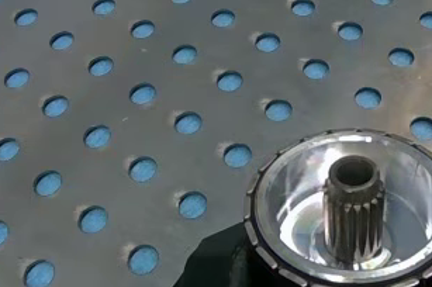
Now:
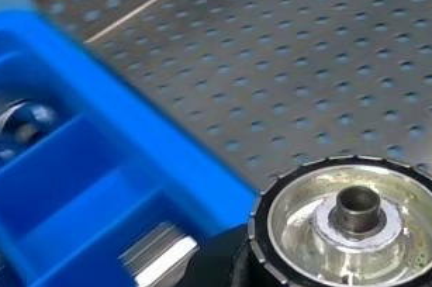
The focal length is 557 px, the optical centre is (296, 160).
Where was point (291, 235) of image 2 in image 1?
moved
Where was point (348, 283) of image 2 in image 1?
moved
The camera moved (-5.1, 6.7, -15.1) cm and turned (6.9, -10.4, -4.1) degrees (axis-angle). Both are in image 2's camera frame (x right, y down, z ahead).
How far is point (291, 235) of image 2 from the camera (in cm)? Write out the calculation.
Same point in image 1: it moved, so can't triangulate
Depth by eye ≈ 9.1 cm
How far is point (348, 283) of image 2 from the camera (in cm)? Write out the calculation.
Same point in image 1: it moved, so can't triangulate
Depth by eye ≈ 8.3 cm
